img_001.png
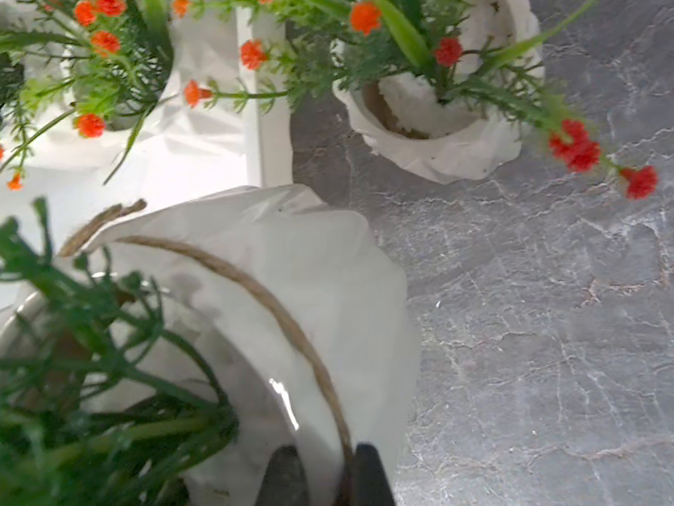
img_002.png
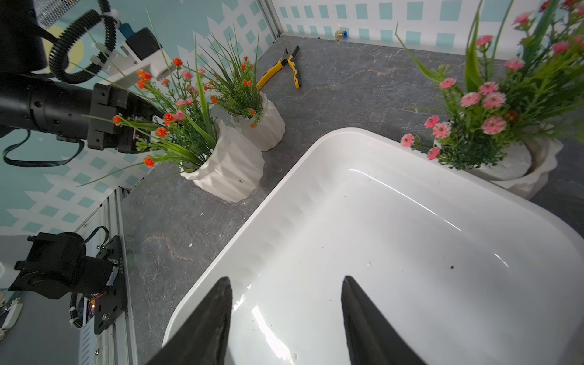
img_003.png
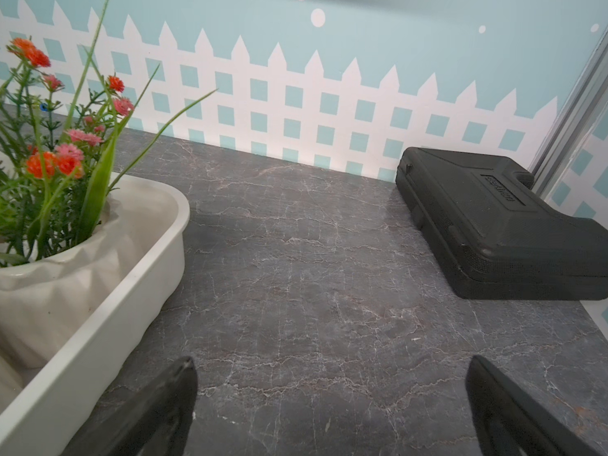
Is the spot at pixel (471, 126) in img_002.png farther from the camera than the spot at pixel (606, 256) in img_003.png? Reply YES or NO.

NO

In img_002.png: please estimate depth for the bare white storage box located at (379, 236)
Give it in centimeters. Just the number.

25.4

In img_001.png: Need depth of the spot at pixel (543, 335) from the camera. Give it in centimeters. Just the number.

27.3

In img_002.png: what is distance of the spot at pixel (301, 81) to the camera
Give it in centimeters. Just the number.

50.1

